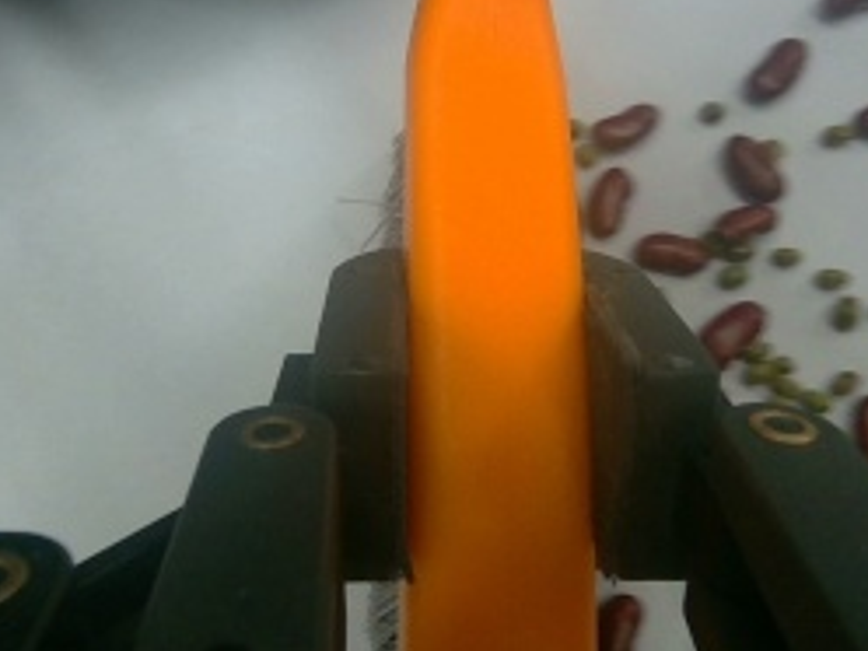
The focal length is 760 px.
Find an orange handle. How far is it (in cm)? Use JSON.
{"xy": [502, 593], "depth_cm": 8.3}
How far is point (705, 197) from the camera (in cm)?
16.0
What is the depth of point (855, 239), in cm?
15.2
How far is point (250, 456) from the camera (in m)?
0.069
